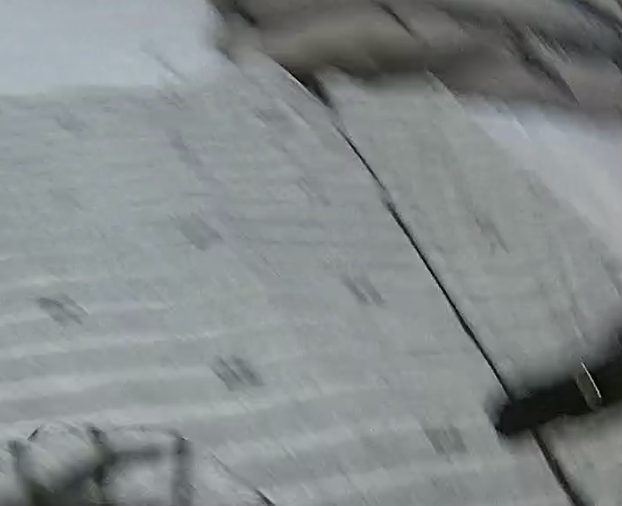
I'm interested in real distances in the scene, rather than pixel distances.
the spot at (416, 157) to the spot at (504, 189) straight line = 8 cm
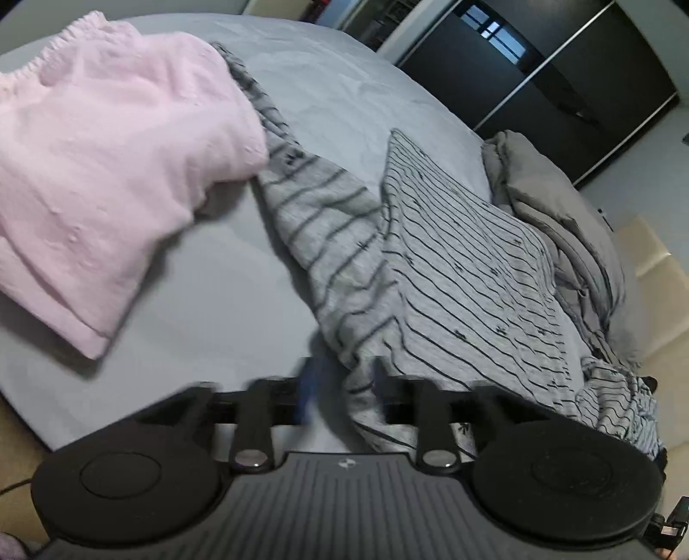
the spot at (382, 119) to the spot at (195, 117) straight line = 54 cm
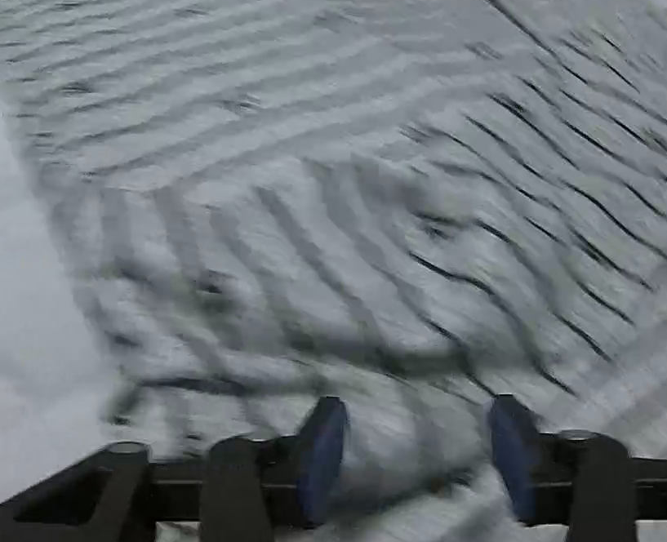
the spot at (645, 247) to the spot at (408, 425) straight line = 17 cm
